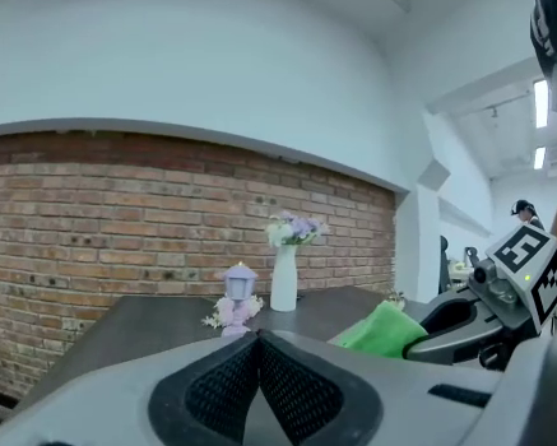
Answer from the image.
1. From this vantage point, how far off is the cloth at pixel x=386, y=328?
17.4 centimetres
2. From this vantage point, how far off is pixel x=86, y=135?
55.3 centimetres
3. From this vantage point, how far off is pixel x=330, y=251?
107.5 centimetres
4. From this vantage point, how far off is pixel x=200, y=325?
45.7 centimetres
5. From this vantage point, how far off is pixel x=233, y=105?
73.9 centimetres
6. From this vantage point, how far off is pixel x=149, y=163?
68.3 centimetres
